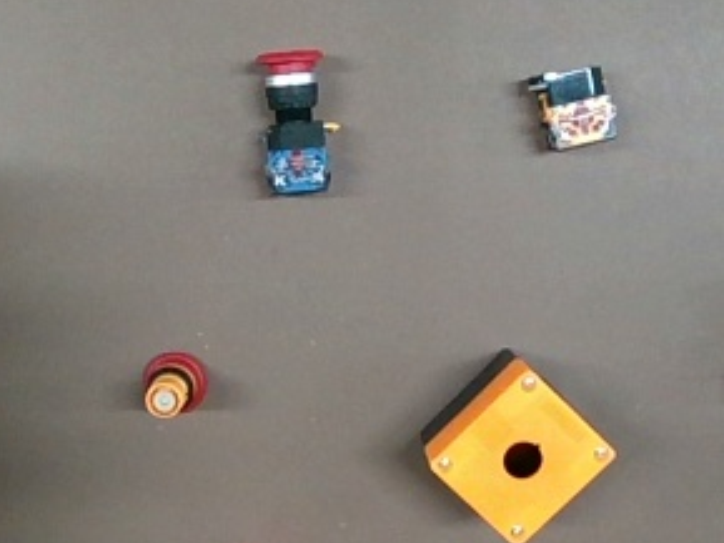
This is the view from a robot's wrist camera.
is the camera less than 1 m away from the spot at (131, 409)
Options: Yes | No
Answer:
Yes
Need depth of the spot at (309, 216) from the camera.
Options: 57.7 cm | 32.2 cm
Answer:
57.7 cm
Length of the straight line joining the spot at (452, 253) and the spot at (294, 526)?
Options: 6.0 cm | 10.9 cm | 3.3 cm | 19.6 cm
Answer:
19.6 cm
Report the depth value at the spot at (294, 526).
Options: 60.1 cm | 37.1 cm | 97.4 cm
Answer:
60.1 cm
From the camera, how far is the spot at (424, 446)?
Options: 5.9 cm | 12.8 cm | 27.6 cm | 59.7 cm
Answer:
59.7 cm
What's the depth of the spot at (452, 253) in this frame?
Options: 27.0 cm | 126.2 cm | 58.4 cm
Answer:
58.4 cm
